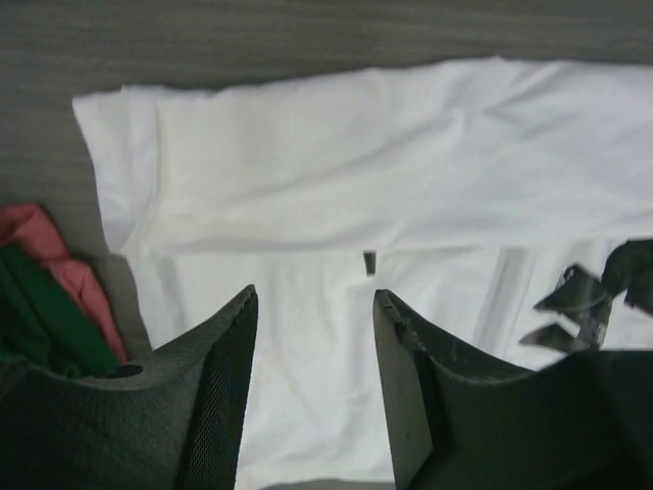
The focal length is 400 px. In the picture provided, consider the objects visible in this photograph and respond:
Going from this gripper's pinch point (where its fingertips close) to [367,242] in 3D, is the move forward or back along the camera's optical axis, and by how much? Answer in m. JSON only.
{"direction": "forward", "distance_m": 0.155}

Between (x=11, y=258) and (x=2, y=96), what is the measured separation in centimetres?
11.8

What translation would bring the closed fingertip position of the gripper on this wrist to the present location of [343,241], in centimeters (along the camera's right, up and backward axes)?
(1.5, 2.3, -15.6)

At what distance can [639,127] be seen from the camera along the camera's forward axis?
0.879 feet

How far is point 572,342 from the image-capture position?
31.4cm

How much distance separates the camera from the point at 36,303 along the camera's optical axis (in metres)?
0.29

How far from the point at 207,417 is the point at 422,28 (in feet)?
0.87

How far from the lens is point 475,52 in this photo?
0.26m

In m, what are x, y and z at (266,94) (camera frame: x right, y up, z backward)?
(-0.042, 0.106, -0.276)

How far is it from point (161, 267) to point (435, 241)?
0.710 ft

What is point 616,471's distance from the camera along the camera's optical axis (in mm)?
34

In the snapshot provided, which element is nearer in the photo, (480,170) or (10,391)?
(10,391)

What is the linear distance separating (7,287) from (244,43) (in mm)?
237

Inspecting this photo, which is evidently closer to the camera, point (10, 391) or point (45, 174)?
point (10, 391)

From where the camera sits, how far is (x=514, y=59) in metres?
0.26

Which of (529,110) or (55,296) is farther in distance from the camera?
(55,296)

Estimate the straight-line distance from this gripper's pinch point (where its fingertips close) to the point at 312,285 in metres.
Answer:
0.17

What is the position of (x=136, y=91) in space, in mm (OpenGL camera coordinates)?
(-135, 110, -280)

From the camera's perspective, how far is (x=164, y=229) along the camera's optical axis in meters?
0.31

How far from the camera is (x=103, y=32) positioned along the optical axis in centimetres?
27.0

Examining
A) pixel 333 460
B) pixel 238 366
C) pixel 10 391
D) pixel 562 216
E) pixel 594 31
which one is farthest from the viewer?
pixel 333 460

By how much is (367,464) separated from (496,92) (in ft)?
1.09

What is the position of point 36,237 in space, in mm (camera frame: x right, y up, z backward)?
(-225, 8, -306)

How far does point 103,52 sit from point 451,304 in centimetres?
31.3

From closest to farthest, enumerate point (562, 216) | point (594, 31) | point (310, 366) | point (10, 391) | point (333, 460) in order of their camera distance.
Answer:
point (10, 391) → point (594, 31) → point (562, 216) → point (310, 366) → point (333, 460)

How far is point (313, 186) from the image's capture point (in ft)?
0.96

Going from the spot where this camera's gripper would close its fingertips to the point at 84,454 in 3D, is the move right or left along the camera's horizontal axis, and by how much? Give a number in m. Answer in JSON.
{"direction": "left", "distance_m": 0.024}
